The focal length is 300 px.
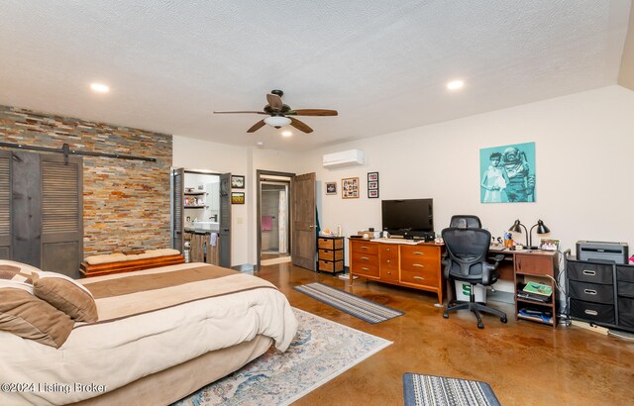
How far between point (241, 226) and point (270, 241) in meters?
3.01

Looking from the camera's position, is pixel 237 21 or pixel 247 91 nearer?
pixel 237 21

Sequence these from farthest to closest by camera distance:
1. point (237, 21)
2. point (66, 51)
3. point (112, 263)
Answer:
point (112, 263), point (66, 51), point (237, 21)

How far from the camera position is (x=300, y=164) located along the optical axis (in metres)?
7.00

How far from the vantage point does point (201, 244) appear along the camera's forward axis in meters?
6.22

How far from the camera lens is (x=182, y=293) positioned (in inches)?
90.7

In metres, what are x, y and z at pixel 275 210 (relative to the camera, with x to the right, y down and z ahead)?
(-1.23, 0.22, 9.02)

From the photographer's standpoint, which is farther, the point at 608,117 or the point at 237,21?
the point at 608,117

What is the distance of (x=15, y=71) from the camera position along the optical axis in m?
2.82

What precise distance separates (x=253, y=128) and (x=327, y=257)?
9.95 ft

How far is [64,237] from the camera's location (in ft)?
13.7

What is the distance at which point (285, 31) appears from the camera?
221 cm

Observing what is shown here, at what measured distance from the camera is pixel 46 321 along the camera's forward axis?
1561mm

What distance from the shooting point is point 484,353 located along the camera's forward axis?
2.65 metres

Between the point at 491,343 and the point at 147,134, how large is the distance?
5516mm

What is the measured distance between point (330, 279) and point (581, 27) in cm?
454

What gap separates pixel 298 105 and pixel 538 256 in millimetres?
3247

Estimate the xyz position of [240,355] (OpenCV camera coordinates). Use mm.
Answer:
(-585, 1159, 2293)

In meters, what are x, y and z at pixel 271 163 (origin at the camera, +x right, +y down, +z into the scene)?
(-0.98, -0.85, 6.53)

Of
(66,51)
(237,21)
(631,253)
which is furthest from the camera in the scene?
(631,253)

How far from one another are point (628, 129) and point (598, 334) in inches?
85.0

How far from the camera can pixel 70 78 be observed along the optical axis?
9.76 feet

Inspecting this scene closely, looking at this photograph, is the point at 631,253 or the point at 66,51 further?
the point at 631,253
